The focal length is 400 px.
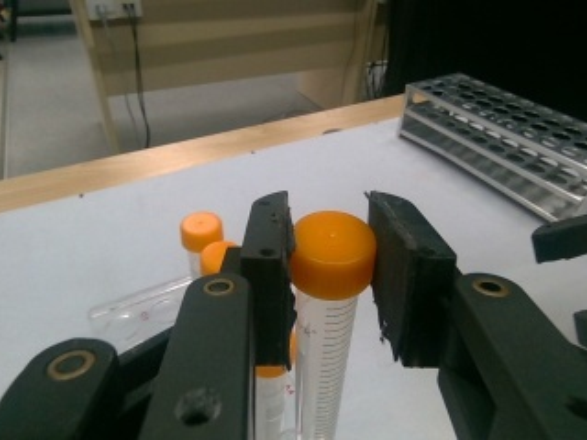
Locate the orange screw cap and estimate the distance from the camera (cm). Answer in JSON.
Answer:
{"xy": [331, 266], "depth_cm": 9.9}

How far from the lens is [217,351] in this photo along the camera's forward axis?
0.058 m

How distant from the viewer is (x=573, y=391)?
1.99 inches

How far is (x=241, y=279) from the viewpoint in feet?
0.249

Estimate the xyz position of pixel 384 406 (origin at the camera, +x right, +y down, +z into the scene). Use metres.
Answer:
(0.058, 0.119, 0.254)

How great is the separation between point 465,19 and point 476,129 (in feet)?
3.145

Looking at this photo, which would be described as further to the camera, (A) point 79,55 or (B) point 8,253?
(A) point 79,55

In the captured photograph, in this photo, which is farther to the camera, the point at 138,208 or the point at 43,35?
the point at 43,35

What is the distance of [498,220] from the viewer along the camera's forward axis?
41.3 centimetres

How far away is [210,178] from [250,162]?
5.7 centimetres

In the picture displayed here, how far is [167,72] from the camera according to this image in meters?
1.476

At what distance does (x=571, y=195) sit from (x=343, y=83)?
62.33 inches

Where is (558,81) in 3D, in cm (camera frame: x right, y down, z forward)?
(67.0, -35.1, 101.0)

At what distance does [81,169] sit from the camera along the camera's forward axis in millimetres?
481

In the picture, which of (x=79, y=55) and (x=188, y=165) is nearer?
(x=188, y=165)

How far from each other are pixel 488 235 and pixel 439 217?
50mm

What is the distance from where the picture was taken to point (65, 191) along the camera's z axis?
0.445 metres

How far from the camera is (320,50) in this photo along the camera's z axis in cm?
168.5
